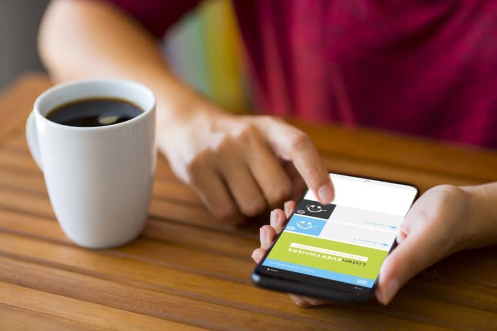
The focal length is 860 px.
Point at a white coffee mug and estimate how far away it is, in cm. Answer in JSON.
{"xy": [96, 163], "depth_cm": 60.5}
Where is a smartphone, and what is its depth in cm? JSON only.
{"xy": [337, 240], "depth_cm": 59.6}
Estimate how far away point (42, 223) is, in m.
0.684
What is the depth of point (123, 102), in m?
0.658
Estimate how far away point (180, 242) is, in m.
0.663
